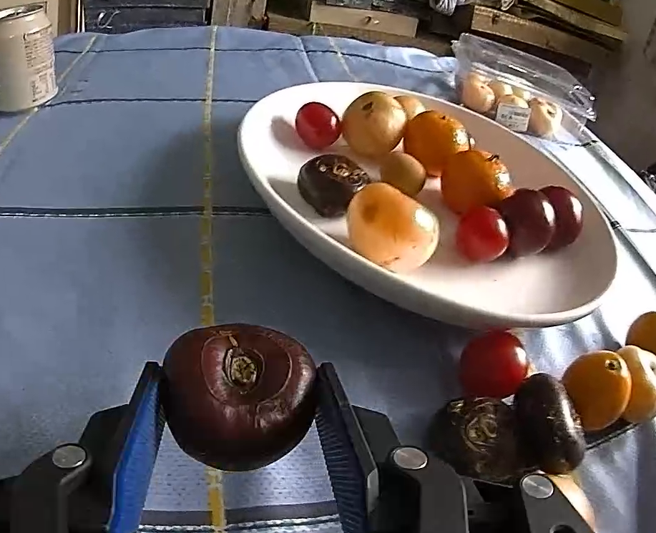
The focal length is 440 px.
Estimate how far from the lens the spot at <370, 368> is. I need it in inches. Approximately 7.4 inches.
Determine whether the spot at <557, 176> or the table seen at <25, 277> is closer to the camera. The table seen at <25, 277>.
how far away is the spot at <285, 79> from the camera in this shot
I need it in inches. Approximately 16.6 inches.
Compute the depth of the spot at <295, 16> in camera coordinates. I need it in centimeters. Approximately 120.4 centimeters.
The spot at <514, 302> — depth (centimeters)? Approximately 22.8 centimeters.
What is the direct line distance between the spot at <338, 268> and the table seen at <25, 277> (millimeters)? Approximately 151 millimeters.
